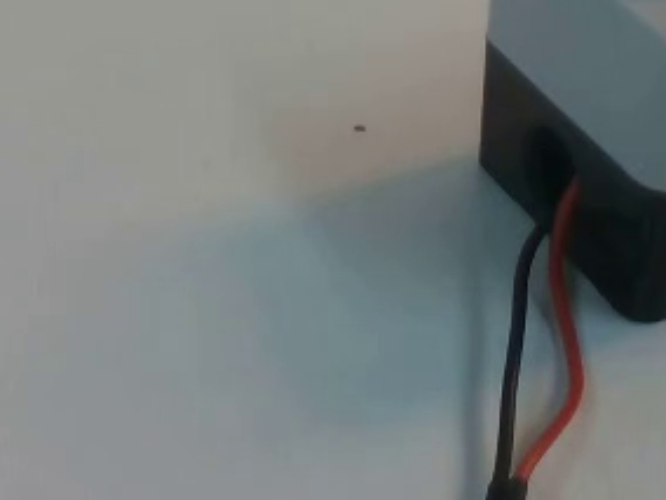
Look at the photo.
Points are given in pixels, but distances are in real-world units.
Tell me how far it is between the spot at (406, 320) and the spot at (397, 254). 23 mm
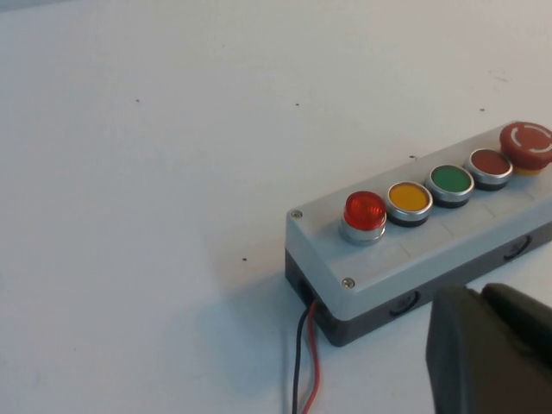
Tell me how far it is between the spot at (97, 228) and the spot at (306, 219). 180 mm
